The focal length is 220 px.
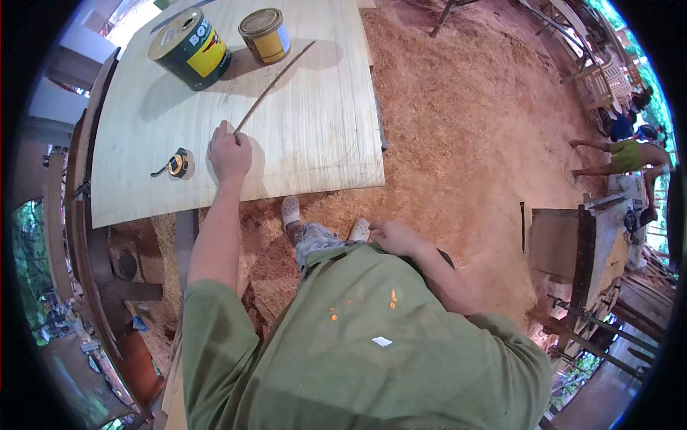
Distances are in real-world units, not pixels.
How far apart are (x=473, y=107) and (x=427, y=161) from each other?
635 millimetres

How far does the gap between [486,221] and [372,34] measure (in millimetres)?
1637

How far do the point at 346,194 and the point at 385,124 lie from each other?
52.7 cm

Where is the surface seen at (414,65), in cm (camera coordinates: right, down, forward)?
(48.9, -112.8, 130.0)

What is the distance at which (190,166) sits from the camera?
1.469ft

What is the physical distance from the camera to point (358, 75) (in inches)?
17.82

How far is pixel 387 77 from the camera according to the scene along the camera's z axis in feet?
4.312

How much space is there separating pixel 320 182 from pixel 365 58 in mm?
345

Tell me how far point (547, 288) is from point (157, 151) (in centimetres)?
227.7

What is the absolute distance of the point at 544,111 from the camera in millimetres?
1240

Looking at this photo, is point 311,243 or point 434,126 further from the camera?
point 434,126

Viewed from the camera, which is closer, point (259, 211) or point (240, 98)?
point (240, 98)

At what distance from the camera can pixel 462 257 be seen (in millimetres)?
1309

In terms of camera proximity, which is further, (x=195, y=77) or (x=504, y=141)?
(x=504, y=141)

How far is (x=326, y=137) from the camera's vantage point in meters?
0.458

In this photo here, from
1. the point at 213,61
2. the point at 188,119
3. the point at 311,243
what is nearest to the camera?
the point at 213,61

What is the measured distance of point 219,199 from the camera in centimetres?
36.3

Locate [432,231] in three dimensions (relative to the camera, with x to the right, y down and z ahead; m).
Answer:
(0.524, 0.094, 1.322)

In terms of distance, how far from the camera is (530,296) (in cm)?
114.9

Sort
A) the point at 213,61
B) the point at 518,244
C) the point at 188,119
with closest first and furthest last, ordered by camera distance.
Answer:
the point at 213,61
the point at 188,119
the point at 518,244

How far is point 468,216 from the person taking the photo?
4.326ft

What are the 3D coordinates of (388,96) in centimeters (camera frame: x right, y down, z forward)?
(26.6, -81.3, 131.1)

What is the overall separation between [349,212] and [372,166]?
862 millimetres
